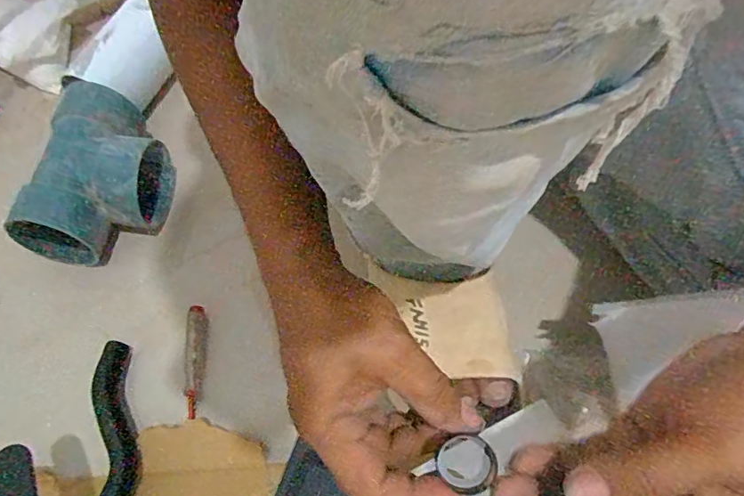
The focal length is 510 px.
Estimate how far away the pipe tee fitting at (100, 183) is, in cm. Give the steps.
Opposite edges: (121, 94), (49, 259)
Actual span: about 17.4 cm
Span in the image = sqrt((121 - 49)^2 + (259 - 94)^2) = 180 px
Depth = focal length * actual span / span in the image = 510 * 17.4 / 180 = 49.3 cm
